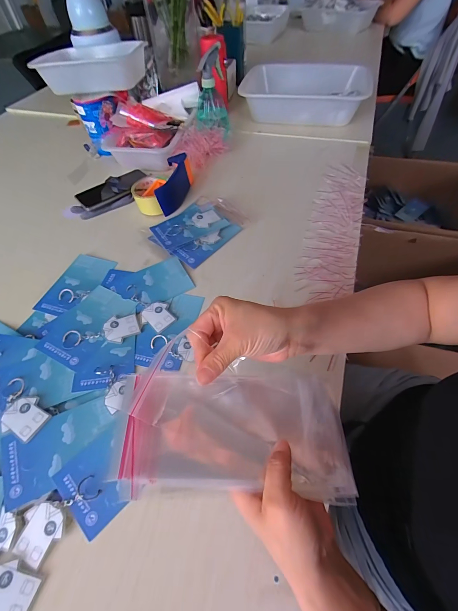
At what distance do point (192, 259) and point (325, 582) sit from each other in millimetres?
437

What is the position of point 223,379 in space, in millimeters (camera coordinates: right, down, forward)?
(-6, 71, 270)

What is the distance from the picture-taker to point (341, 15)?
1288mm

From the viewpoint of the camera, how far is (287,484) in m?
0.221

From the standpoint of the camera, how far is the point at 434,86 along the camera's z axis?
154.0 centimetres

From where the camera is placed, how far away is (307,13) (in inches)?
47.35

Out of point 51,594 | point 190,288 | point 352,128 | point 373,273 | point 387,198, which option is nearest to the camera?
point 51,594

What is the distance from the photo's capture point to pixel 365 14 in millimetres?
1365

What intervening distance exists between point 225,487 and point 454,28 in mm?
2240

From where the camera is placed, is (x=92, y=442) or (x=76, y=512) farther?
(x=92, y=442)

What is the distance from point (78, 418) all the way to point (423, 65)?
219.3cm

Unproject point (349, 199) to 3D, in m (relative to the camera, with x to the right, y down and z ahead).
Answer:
(0.253, -0.222, 0.586)

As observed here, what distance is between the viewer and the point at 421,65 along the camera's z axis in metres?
1.502

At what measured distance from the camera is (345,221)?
1.777 ft

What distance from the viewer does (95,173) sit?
0.692 meters

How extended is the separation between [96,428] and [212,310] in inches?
8.78

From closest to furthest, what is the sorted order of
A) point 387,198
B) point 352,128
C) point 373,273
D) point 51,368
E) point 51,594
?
point 51,594 < point 51,368 < point 352,128 < point 373,273 < point 387,198

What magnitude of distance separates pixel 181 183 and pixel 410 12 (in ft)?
5.915

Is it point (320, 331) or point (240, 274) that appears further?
point (240, 274)

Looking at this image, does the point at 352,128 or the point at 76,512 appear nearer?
the point at 76,512

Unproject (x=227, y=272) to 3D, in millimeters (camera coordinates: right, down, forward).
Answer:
(-2, -58, 488)

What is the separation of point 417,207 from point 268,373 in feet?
4.556

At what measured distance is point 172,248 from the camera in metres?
0.508
